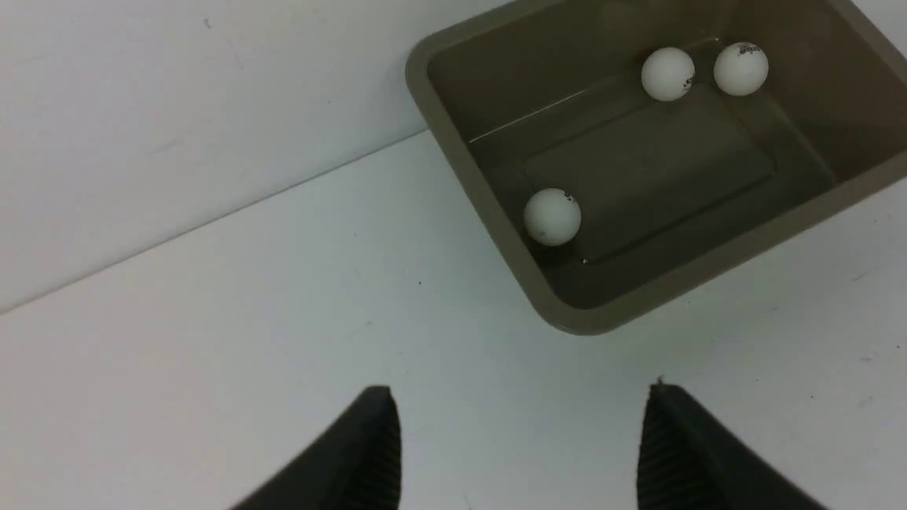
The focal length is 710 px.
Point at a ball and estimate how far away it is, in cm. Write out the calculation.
Pixel: (669, 67)
Edges: (641, 74), (694, 74)
Size in pixels = 694 - 641 = 53 px
Actual size ≈ 3.8 cm
Depth = focal length × actual size / size in pixels = 710 × 3.8 / 53 = 50.9 cm
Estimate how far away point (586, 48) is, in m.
0.512
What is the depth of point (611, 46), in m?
0.523
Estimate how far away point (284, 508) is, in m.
0.079
